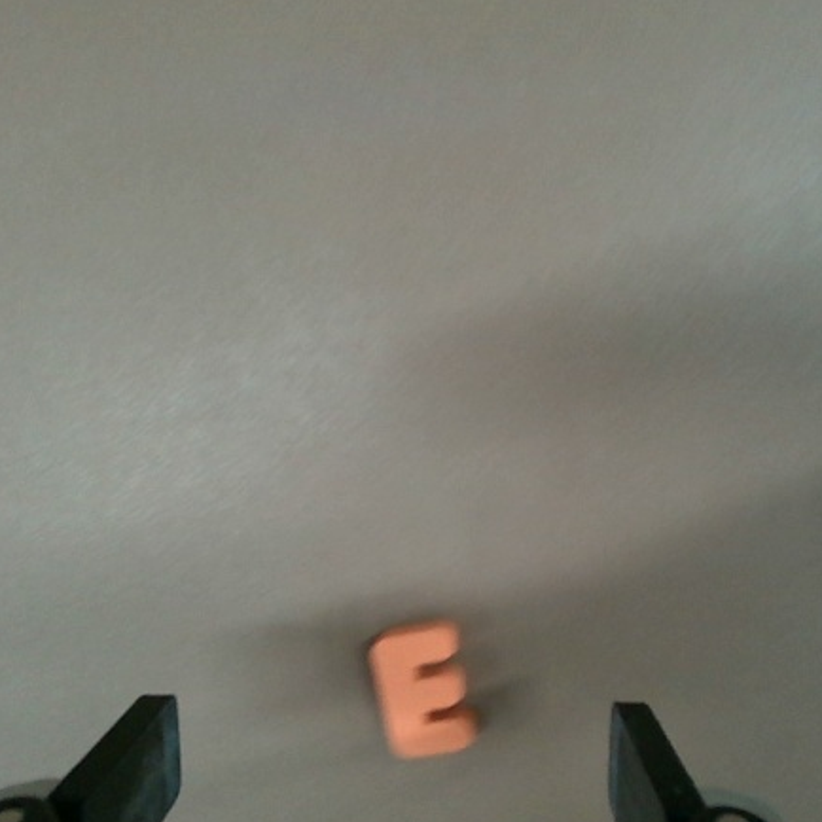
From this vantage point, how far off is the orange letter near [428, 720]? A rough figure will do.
Around 18 centimeters.
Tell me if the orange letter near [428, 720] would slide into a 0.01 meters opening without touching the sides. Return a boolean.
False
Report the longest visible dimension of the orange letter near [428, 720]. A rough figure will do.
Around 3 centimeters.
